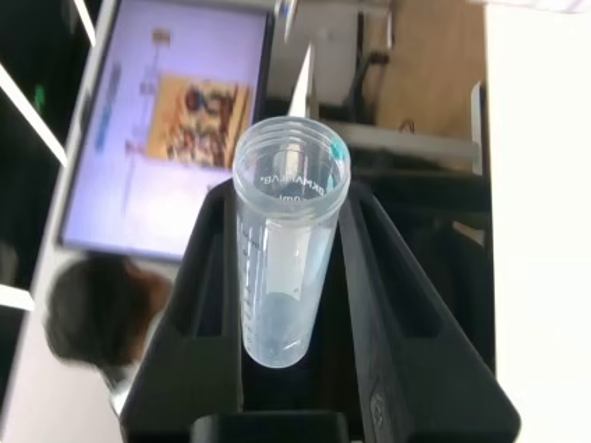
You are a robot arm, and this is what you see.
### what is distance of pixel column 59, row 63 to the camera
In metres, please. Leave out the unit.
5.059

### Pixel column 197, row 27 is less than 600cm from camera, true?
yes

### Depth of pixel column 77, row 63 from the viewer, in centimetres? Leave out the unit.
514.4

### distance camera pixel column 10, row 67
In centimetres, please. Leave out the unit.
440.6

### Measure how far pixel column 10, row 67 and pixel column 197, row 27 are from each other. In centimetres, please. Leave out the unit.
265.0

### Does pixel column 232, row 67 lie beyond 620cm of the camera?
no

